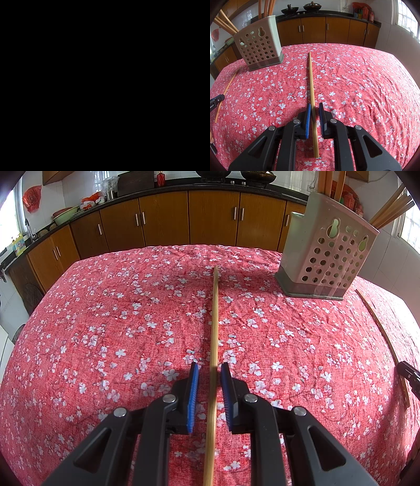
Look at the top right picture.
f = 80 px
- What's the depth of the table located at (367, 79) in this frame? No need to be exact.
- That's 17 cm.
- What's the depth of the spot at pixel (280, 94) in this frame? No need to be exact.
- That's 15 cm.
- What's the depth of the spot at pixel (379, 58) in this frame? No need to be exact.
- That's 25 cm.
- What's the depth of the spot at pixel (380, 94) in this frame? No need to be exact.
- That's 14 cm.
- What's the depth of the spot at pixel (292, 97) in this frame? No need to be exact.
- That's 14 cm.
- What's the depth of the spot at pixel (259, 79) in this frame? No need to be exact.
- That's 18 cm.
